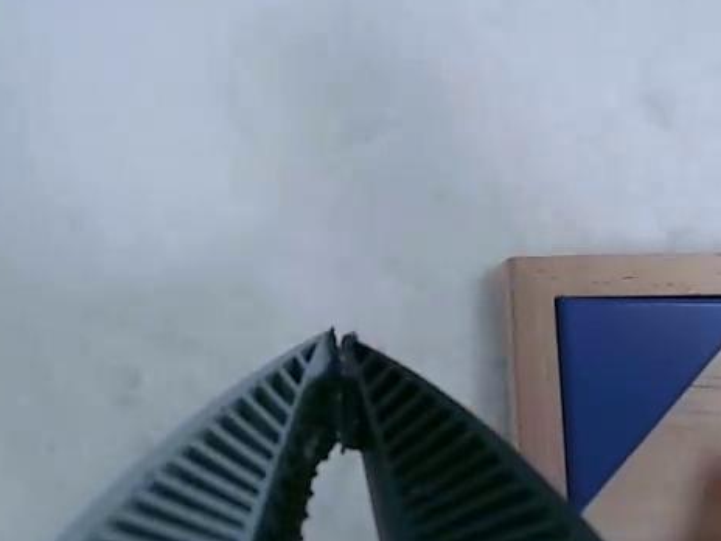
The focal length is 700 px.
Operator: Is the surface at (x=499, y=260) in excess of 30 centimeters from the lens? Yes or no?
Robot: no
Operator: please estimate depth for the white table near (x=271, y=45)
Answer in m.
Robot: approx. 0.157 meters
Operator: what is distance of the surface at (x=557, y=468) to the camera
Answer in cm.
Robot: approx. 14.7 centimeters
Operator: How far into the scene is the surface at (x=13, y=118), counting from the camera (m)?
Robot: approx. 0.152 meters
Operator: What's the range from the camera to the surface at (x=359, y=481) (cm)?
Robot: approx. 15.0 centimeters
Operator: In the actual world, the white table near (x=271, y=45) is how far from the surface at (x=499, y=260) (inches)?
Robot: approx. 2.8 inches
